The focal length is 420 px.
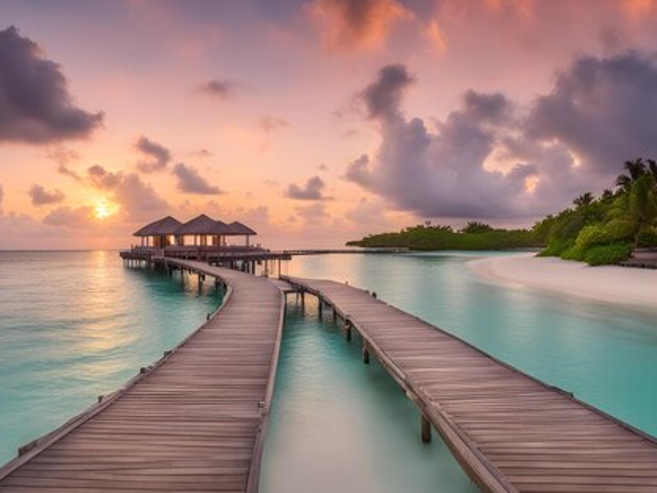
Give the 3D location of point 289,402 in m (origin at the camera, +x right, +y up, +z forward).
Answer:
(-0.91, -3.48, 9.19)

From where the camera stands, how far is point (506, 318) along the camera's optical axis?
1976 cm

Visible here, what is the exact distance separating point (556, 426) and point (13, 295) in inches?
1377

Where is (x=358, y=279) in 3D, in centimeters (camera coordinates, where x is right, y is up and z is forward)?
(280, -334, 4162)

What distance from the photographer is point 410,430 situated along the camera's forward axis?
25.4 feet

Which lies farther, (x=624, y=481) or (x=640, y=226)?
(x=640, y=226)

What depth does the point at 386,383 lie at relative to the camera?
1030cm

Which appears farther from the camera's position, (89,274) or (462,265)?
(462,265)

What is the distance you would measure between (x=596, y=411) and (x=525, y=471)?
7.26ft

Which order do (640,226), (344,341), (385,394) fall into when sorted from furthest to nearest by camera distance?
1. (640,226)
2. (344,341)
3. (385,394)

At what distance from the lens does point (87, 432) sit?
16.4 feet

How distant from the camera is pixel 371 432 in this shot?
25.3 ft

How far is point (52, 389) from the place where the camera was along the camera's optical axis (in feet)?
34.0

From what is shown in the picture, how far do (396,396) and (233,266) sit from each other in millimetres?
36094

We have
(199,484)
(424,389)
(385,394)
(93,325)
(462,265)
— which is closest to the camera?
(199,484)

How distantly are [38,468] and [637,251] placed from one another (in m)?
46.3

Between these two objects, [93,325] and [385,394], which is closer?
[385,394]

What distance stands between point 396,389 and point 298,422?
2.78 meters

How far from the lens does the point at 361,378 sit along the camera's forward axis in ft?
35.2

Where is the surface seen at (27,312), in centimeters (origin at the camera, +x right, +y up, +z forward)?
(-1663, -367, 2183)

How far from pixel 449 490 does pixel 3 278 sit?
5384 cm

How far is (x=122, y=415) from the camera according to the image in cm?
556

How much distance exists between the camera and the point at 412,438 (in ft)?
24.3
